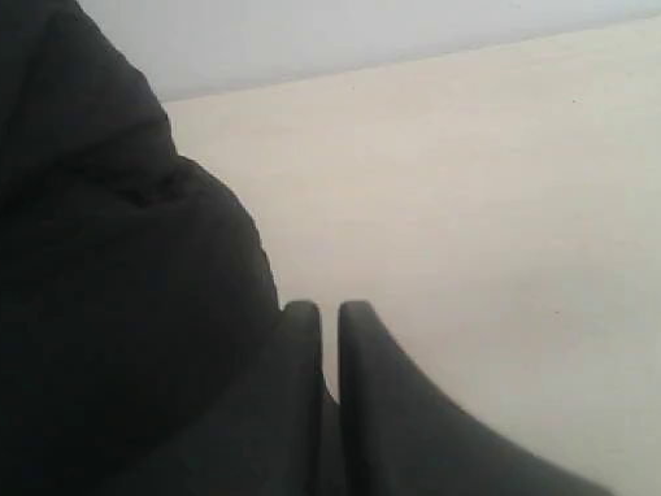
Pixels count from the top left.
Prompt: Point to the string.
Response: string not visible

